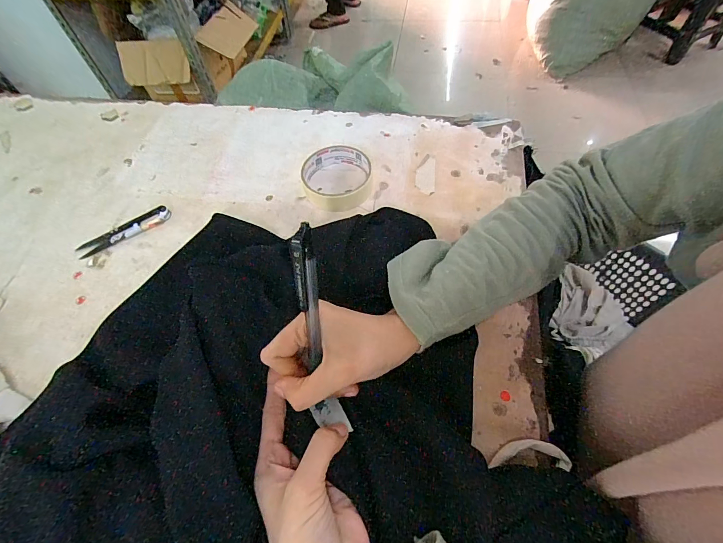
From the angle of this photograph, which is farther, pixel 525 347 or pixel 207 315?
pixel 207 315

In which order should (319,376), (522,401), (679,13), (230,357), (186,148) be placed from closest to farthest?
(319,376)
(522,401)
(230,357)
(186,148)
(679,13)

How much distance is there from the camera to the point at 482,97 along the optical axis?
172.5 cm

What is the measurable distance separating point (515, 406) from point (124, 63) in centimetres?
177.3

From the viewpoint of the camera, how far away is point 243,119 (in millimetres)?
484

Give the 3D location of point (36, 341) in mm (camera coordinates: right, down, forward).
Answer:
(-309, 66, 321)

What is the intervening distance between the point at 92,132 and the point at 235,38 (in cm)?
129.9

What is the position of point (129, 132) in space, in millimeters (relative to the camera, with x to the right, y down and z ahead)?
(-334, -201, 487)

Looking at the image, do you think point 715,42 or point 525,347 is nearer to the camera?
point 525,347

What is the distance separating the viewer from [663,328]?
21.6cm

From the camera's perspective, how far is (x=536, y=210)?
0.964ft

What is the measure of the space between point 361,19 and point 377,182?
241.2cm

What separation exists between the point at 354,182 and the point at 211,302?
21.0 cm

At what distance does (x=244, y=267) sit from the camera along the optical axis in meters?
0.347

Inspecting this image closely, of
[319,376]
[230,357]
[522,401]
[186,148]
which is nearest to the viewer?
[319,376]

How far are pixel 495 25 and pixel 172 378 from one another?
2.515 m

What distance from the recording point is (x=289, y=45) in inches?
82.01

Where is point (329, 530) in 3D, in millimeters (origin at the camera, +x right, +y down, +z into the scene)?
(-18, 146, 190)

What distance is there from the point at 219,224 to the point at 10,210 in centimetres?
28.6

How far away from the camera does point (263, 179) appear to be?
0.418 m

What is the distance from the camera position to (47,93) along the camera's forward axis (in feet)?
4.788

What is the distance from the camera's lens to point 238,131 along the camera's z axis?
18.53 inches

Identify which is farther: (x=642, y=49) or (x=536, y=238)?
(x=642, y=49)
